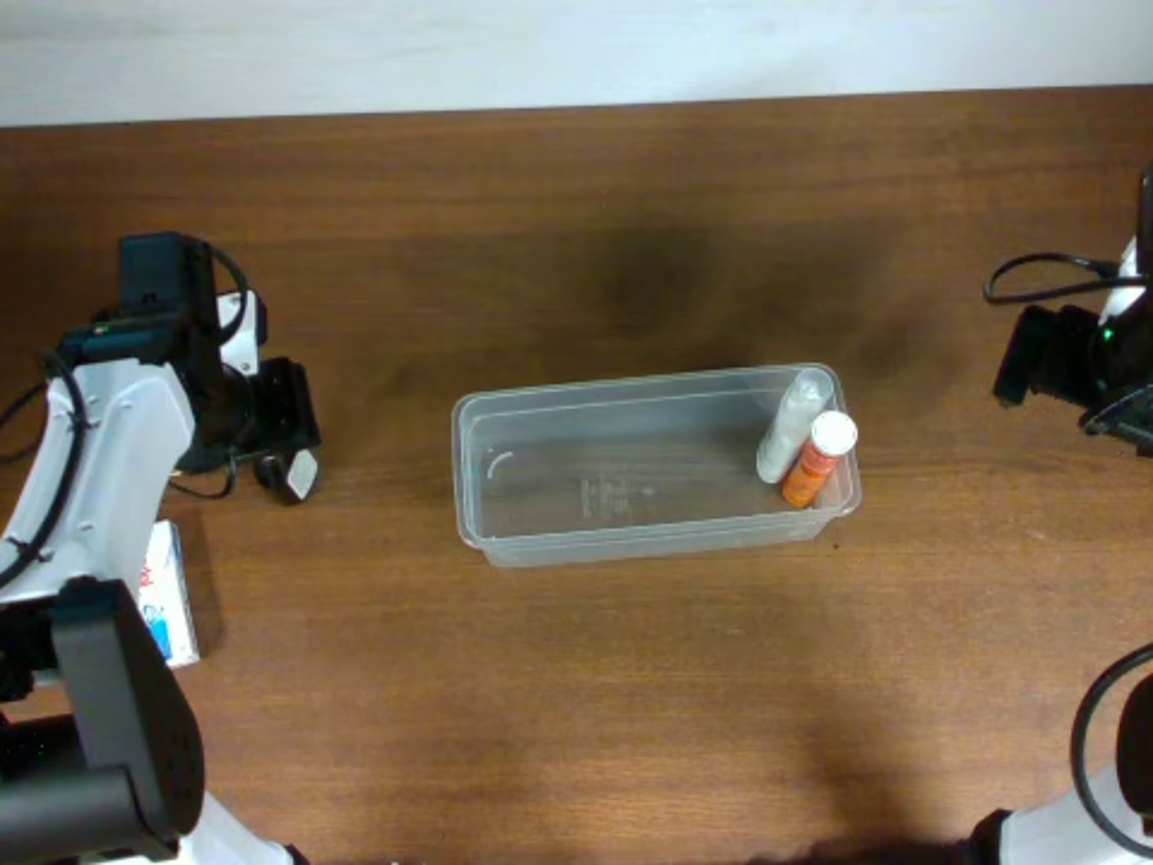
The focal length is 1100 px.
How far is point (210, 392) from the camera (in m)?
0.66
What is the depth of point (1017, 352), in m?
0.74
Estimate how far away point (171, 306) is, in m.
0.68
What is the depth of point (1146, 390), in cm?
66.7
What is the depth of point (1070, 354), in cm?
71.8
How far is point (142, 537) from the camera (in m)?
0.54
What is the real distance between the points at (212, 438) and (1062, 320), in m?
0.58
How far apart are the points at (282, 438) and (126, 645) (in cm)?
35.4
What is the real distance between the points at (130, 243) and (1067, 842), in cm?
65.7
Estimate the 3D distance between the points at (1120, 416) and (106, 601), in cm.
60.0
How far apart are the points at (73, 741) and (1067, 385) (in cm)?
60.5
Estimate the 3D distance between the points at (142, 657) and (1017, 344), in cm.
57.3
